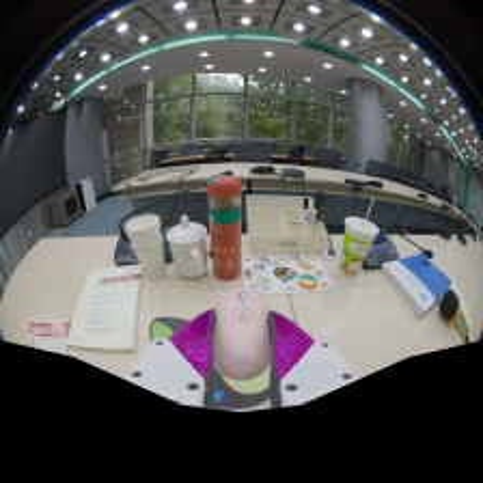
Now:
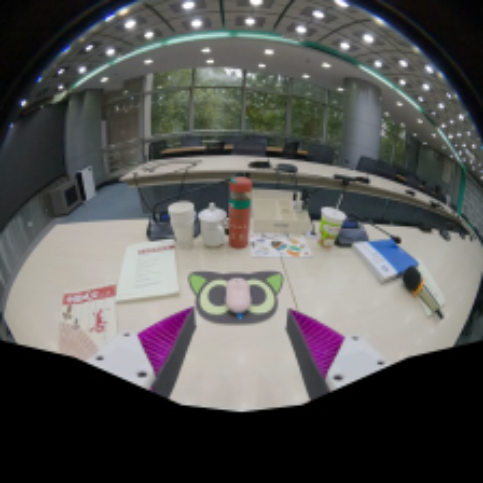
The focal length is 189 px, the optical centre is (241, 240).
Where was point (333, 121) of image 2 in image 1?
[337, 128]
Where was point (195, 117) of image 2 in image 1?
[198, 126]
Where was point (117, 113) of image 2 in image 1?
[120, 122]
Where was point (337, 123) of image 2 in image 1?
[341, 130]
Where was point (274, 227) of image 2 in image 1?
[279, 247]
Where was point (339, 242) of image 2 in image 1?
[367, 264]
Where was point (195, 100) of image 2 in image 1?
[197, 109]
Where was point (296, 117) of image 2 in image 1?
[300, 124]
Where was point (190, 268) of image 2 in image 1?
[156, 310]
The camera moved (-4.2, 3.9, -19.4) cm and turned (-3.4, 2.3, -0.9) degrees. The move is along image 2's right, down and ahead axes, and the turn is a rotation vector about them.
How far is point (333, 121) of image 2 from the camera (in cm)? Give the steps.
In image 1: (337, 128)
Lens distortion: too large to triangulate
Depth by eye ~ 429.3 cm
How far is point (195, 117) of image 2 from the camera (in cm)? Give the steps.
In image 1: (198, 126)
Lens distortion: too large to triangulate
Depth by eye ~ 400.1 cm
